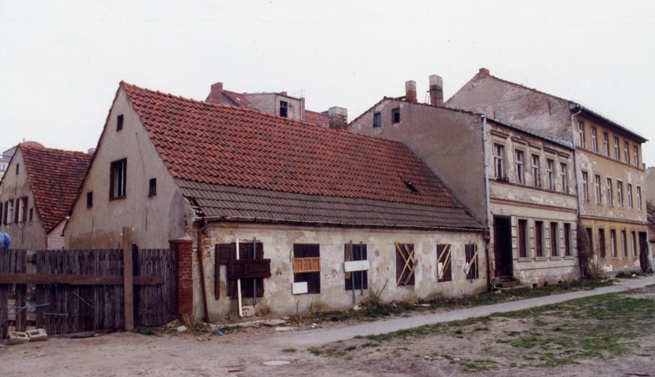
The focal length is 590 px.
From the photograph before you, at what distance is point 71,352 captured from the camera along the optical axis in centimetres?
1079

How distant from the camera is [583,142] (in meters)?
31.7

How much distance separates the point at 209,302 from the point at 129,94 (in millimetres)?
6914

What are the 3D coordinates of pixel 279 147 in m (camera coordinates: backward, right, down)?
(-19.84, -1.60, -1.37)

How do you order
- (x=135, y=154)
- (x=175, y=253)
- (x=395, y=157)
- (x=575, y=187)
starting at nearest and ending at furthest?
(x=175, y=253) → (x=135, y=154) → (x=395, y=157) → (x=575, y=187)

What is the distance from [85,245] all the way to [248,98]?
2717 cm

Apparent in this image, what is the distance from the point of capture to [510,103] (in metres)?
31.5

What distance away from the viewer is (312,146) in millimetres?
21448

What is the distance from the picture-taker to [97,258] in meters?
13.3

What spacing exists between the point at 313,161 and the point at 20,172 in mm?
14984

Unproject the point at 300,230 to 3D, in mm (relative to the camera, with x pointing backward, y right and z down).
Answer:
(-16502, -768, 1181)

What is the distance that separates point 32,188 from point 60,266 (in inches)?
558

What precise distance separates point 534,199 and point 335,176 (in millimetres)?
11614

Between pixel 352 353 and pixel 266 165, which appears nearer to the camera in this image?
pixel 352 353

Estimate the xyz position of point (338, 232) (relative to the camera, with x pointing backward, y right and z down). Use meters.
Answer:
(-17.52, 0.32, 1.32)

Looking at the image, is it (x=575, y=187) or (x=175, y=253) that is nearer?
(x=175, y=253)

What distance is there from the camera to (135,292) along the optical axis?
44.3ft

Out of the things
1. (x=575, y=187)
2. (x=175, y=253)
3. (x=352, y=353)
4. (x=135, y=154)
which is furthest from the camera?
(x=575, y=187)

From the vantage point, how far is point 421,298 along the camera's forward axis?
19968mm

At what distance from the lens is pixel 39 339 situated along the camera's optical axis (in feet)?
39.0

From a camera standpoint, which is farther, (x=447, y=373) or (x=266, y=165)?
(x=266, y=165)

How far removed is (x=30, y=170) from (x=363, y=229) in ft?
52.9

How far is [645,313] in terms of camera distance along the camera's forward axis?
15.2 meters
